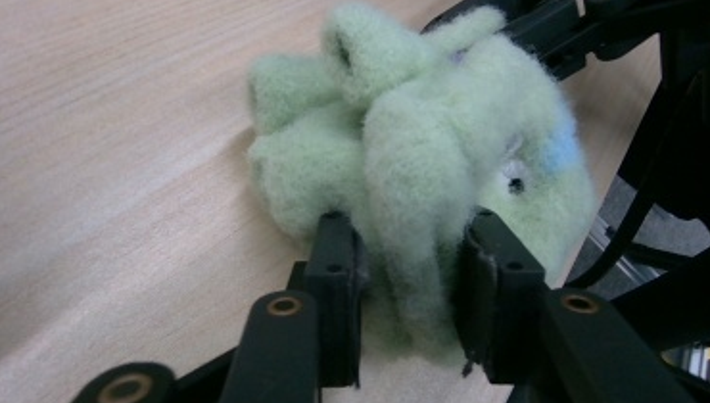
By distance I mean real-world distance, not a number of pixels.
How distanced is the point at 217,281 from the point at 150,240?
19 mm

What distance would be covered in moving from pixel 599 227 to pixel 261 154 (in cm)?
135.7

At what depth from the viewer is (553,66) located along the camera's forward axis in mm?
129

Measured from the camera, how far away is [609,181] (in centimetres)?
18.9

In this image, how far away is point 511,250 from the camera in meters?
0.075

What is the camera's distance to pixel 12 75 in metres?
0.105

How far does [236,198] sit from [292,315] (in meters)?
0.058

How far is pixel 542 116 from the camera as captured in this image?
10.8 centimetres

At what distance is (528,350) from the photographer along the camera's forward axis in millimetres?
72

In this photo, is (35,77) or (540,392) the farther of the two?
(35,77)

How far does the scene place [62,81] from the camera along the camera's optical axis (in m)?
0.110

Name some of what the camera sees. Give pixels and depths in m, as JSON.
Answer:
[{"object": "plush toy", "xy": [417, 160], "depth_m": 0.088}]

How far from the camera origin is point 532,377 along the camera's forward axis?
70 millimetres

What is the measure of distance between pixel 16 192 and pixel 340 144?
7.3cm

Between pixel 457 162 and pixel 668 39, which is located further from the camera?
pixel 668 39

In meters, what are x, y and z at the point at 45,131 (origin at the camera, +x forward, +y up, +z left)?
(0.103, 0.017, 0.074)

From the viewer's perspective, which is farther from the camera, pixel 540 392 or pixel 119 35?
pixel 119 35

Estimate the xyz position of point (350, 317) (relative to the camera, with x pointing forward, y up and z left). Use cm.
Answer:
(7.3, -2.0, 0.1)
